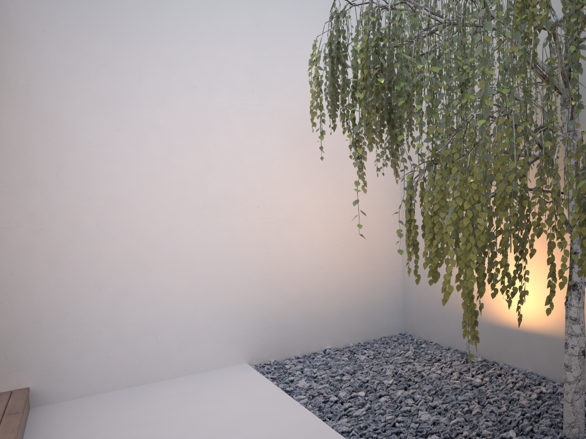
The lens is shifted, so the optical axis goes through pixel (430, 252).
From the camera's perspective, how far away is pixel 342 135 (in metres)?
4.16

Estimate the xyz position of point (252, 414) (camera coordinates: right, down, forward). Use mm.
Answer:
(-992, 932, 2754)

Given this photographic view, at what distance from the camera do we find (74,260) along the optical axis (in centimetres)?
309

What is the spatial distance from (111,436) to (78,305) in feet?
3.42

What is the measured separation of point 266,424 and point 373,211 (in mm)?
2226

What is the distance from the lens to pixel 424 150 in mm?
4185

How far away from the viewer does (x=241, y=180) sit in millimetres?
3675

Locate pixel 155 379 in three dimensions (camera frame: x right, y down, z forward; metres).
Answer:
(-1.91, 0.90, 3.39)

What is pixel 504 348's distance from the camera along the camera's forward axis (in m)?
3.56

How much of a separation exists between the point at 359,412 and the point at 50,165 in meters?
2.47

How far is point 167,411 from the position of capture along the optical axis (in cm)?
286

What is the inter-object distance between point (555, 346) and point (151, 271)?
2824 mm

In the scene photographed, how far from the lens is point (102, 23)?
3.11 meters

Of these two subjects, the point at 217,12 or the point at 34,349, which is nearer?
the point at 34,349

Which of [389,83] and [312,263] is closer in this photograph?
[389,83]

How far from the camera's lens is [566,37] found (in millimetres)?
1361

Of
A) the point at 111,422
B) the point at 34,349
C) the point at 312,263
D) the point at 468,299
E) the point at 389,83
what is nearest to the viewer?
the point at 468,299

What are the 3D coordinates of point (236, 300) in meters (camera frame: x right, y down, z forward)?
(-1.47, 0.38, 3.69)

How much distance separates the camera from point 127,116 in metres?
3.22

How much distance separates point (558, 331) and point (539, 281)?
14.0 inches

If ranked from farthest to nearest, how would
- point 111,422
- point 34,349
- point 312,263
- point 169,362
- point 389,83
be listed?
point 312,263 → point 169,362 → point 34,349 → point 111,422 → point 389,83

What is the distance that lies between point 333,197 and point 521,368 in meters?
2.11

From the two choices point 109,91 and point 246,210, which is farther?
point 246,210
